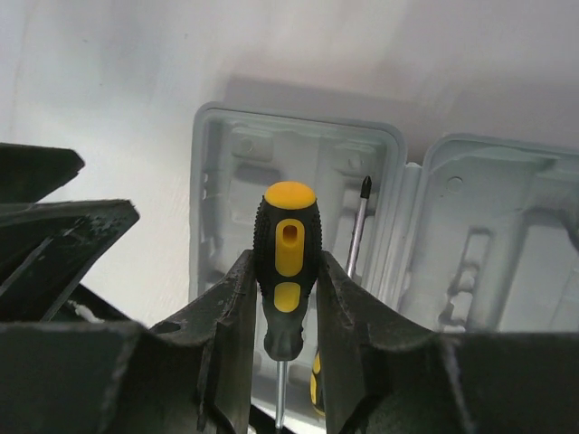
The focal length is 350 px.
[request] i need the depth for the surface at (488, 170)
Give it in centimetres. Tell me briefly.
[reply] Measured from the camera, the surface at (488, 170) is 18.0 cm away.
[request] i need the depth for the surface at (376, 244)
Give it in centimetres. Tell me briefly.
[reply] Measured from the camera, the surface at (376, 244) is 19.1 cm away.
[request] i need the depth for the surface at (350, 250)
Give it in centimetres. Tell me briefly.
[reply] Measured from the camera, the surface at (350, 250) is 20.0 cm away.
